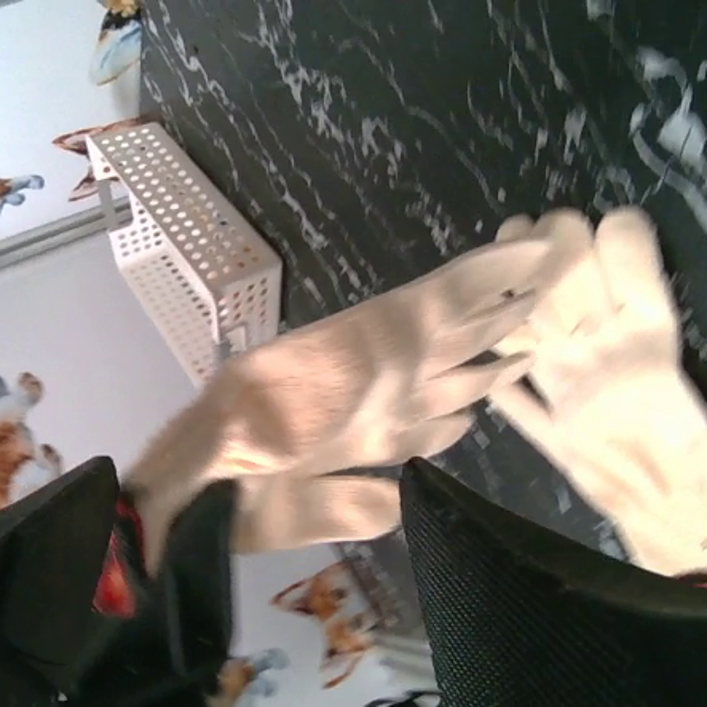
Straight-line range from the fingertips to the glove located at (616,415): 23.8cm.
